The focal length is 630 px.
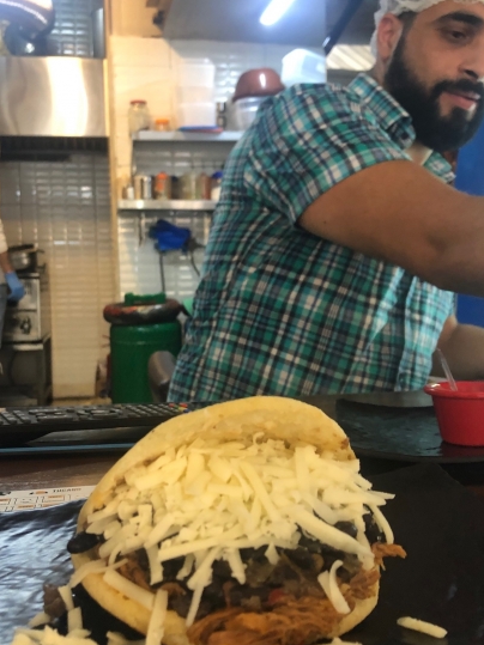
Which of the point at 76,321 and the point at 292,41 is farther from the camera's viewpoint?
the point at 76,321

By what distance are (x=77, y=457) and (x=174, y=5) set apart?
9.65ft

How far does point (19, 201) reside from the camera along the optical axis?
4529mm

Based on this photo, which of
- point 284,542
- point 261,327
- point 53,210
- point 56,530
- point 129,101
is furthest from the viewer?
point 53,210

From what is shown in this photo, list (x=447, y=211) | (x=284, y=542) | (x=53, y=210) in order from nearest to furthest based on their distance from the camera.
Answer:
(x=284, y=542), (x=447, y=211), (x=53, y=210)

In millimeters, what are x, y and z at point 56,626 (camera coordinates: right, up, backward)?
(-127, -208, -431)

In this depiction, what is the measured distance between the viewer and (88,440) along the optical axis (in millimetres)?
910

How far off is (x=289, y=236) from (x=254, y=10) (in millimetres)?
2521

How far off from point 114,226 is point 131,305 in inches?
29.0

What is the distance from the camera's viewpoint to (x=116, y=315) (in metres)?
3.33

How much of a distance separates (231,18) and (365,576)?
3513mm

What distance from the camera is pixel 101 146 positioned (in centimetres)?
435

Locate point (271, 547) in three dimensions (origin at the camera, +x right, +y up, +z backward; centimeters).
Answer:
(2, -16, -44)

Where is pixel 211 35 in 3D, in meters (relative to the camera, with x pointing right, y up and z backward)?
(-0.18, 1.70, -3.73)

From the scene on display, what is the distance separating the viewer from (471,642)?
1.34 feet

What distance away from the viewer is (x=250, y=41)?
12.5 ft

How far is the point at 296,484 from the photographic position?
1.63 feet

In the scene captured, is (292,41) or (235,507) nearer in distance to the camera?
(235,507)

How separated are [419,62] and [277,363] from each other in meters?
0.72

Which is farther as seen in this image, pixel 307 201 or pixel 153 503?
pixel 307 201

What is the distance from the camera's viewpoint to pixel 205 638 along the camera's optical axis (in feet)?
1.30

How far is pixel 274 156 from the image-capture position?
1.17 meters

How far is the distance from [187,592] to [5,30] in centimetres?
432
